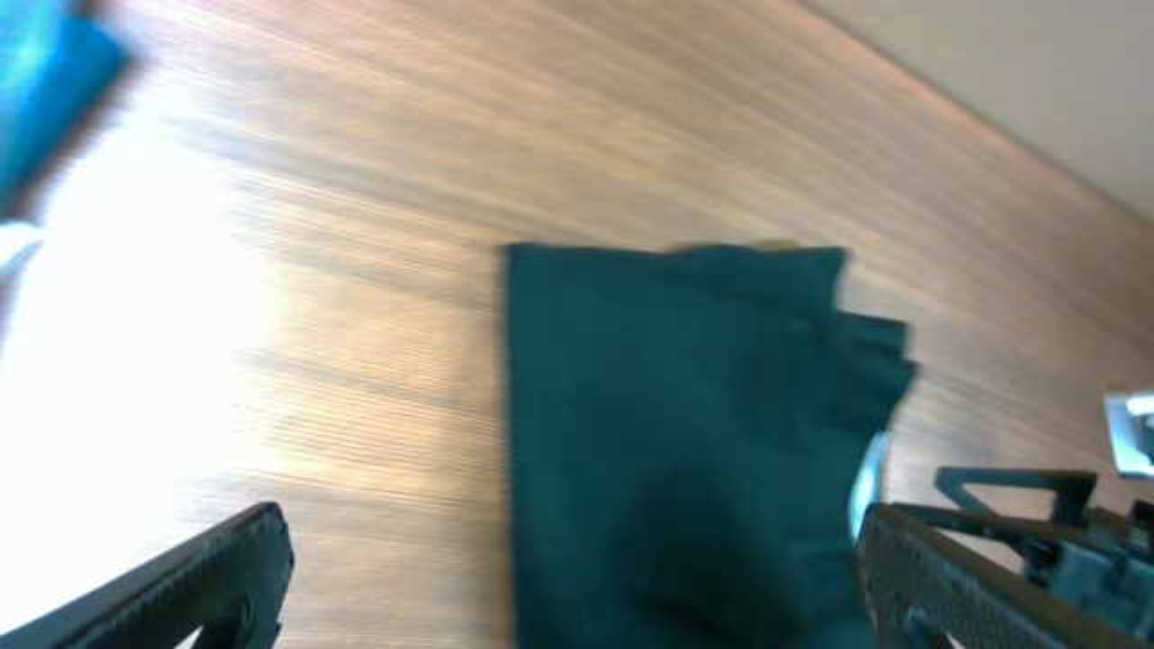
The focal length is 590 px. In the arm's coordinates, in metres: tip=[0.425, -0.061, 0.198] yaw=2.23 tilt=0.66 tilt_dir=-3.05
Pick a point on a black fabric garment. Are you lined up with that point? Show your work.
Black fabric garment: at (707, 390)
Spot straight below the gripper: (409, 427)
Error right in the picture ≈ 0.174 m
Error up in the picture ≈ 0.020 m
Picture right, in the arm's axes = (cos(yaw), sin(yaw)) = (cos(2.23), sin(2.23)) = (-0.612, 0.790)
Picture up, in the arm's axes = (-sin(yaw), cos(yaw)) = (-0.790, -0.612)
Move = error right × picture right + error up × picture up = 0.174 × (-0.612, 0.790) + 0.020 × (-0.790, -0.612) = (-0.122, 0.125) m
New position = tip + move = (0.425, -0.061) + (-0.122, 0.125) = (0.303, 0.064) m
Length of the move = √((-0.122)² + 0.125²) = 0.175 m
Lined up (within 0.02 m)? 0.175 ≥ 0.02, so no
